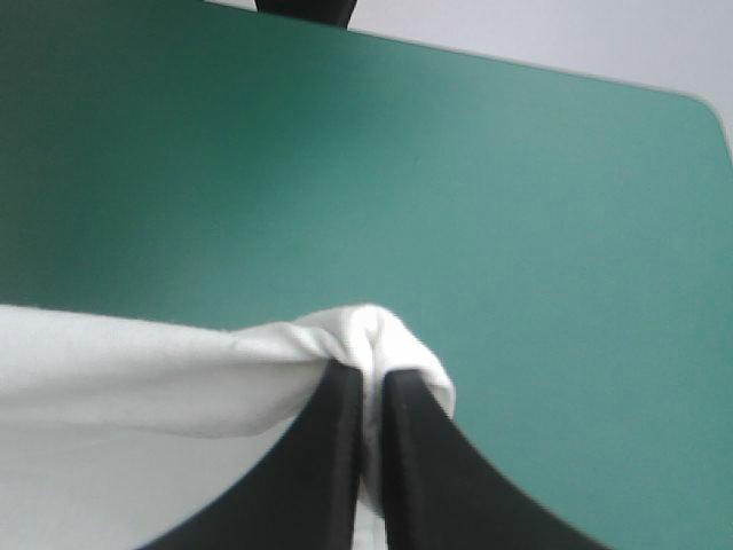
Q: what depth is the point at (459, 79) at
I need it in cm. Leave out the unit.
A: 52.2
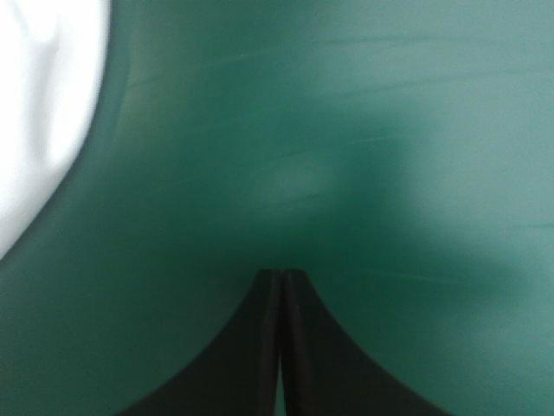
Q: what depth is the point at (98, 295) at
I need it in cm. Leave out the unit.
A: 14.6
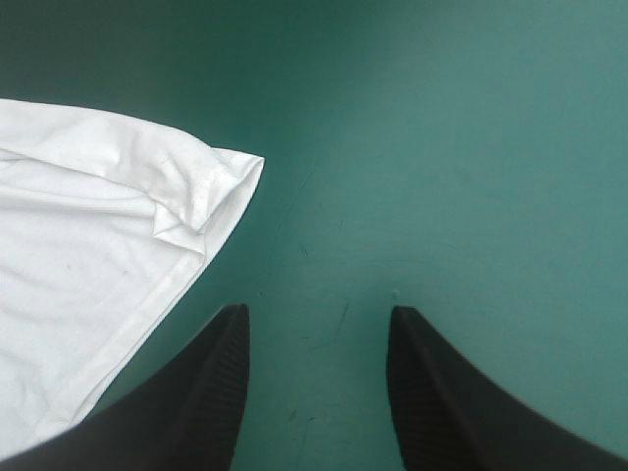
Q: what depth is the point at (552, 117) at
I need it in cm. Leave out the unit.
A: 36.1
